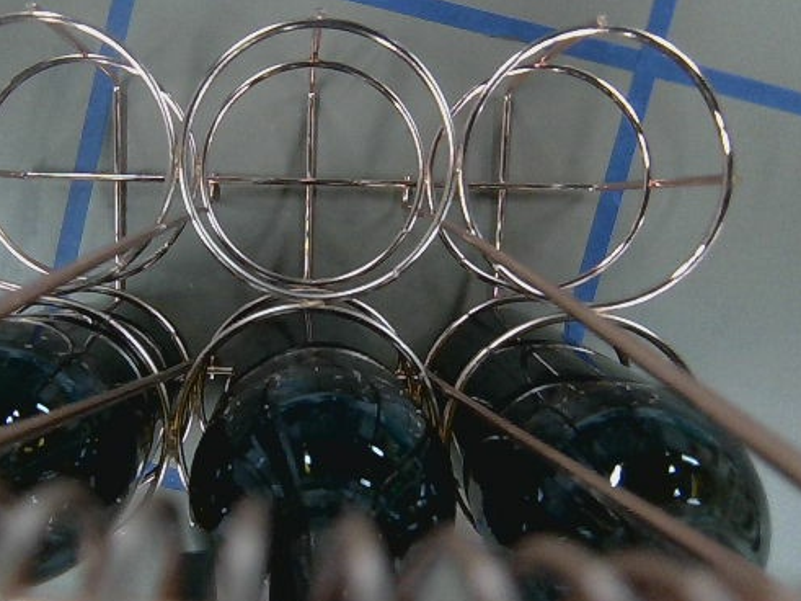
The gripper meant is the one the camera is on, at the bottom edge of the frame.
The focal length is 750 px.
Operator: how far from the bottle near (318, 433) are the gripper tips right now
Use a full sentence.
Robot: The distance from the fingertips to the bottle near (318, 433) is 3.5 centimeters.
